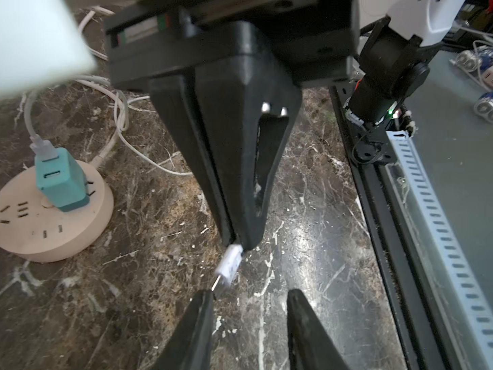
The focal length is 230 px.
Question: how far are the fingertips from the teal adapter near column 62, row 182?
Answer: Approximately 0.20 m.

Question: Report fingertip-to-black frame rail near column 379, row 213 range.
Answer: Approximately 0.29 m.

Question: What's the fingertip-to-target distance if the target is the round pink power strip near column 28, row 239?
Answer: Approximately 0.24 m.

